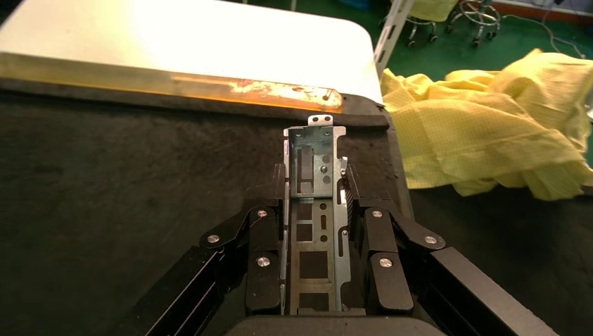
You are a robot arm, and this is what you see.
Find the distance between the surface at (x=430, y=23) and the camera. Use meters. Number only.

2.035

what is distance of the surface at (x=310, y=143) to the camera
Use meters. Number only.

0.160

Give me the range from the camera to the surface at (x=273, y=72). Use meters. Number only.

0.474

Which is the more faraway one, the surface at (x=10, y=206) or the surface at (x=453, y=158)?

surface at (x=453, y=158)

